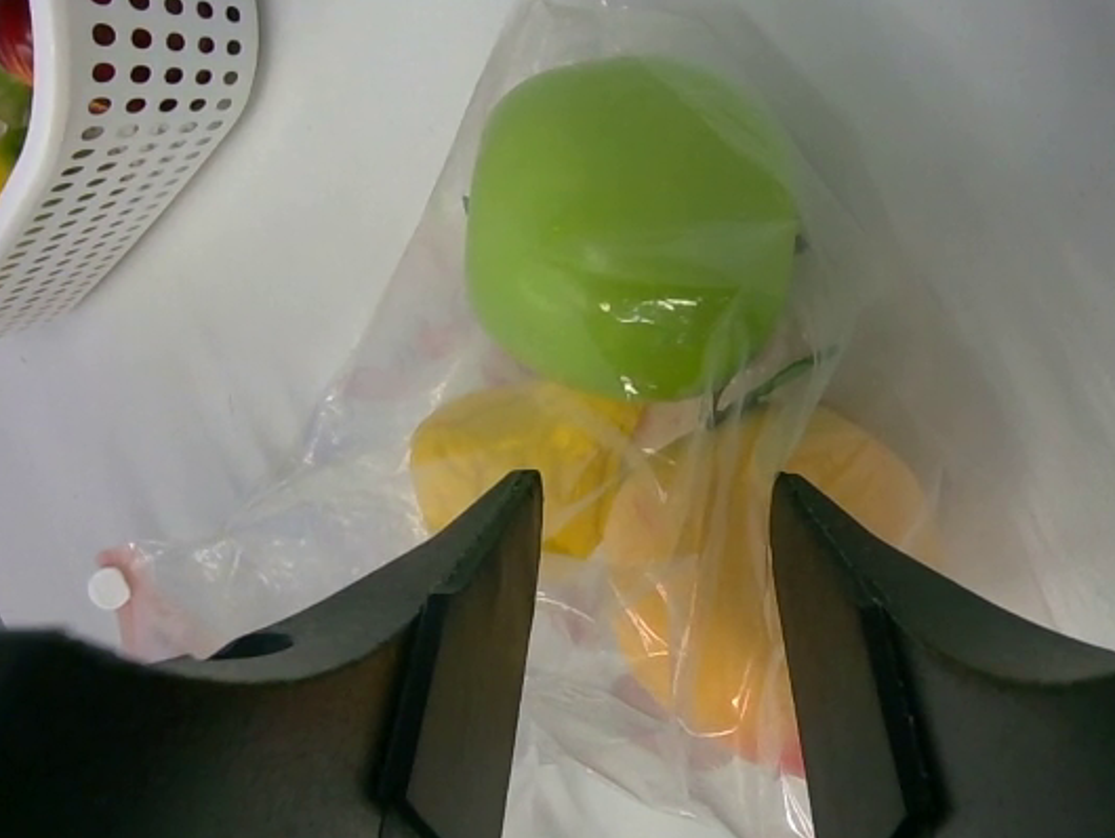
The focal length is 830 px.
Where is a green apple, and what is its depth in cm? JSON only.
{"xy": [634, 220], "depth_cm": 15.8}
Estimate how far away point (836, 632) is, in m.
0.096
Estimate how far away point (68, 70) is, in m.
0.243
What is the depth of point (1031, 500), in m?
0.201
